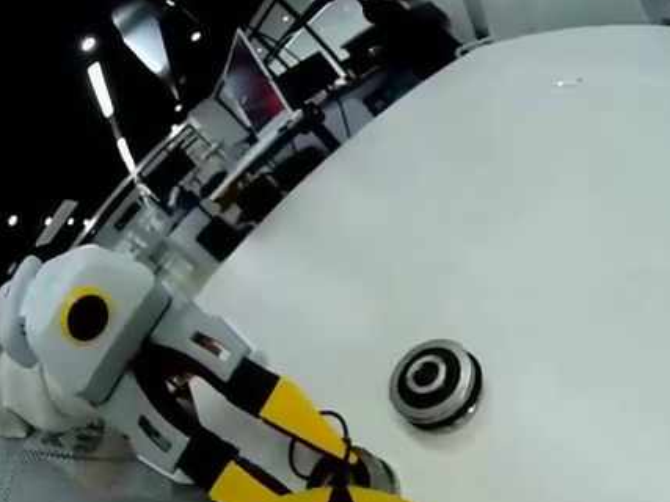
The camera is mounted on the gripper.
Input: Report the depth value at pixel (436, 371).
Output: ~136 mm
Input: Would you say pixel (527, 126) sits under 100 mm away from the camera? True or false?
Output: false
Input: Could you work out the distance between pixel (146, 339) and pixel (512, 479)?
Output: ~187 mm
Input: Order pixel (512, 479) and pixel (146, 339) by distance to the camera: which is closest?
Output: pixel (512, 479)
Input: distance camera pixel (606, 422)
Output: ~85 mm
